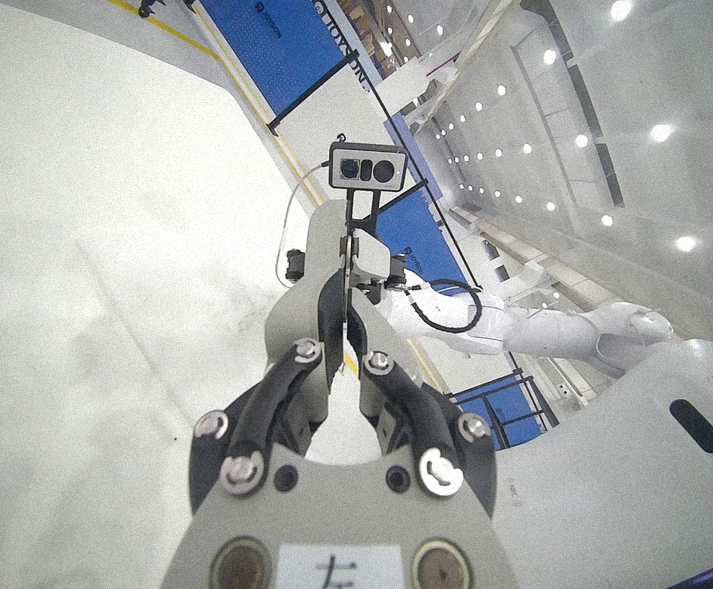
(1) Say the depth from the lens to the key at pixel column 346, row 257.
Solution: 13.2 cm
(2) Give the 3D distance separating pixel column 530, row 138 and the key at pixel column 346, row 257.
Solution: 622.4 cm
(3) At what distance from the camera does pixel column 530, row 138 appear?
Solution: 459.2 cm
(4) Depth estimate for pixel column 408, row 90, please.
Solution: 447.0 cm
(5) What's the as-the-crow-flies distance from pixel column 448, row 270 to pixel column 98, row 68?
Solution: 315.7 cm
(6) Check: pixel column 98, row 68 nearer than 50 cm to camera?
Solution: yes
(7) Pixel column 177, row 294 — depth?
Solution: 26.9 cm
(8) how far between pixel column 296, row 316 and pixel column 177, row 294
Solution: 23.2 cm
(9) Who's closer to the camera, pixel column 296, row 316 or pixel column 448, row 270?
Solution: pixel column 296, row 316
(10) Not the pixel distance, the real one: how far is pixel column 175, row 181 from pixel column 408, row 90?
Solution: 550.6 cm
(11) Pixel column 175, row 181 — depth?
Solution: 33.2 cm
